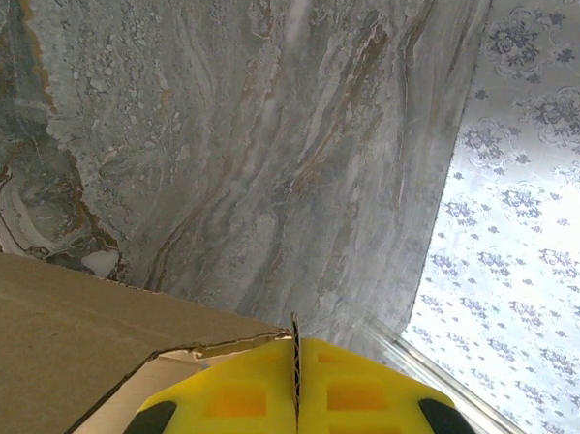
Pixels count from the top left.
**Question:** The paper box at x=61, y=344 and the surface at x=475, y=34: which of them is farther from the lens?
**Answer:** The surface at x=475, y=34 is farther.

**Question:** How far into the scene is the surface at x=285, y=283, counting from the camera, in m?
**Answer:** The depth is 0.357 m.

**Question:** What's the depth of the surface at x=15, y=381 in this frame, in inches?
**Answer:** The depth is 3.7 in.

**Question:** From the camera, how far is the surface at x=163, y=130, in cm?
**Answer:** Looks like 19.5 cm.

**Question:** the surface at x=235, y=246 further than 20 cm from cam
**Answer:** Yes

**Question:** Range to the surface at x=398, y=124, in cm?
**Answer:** About 35.8 cm from the camera.

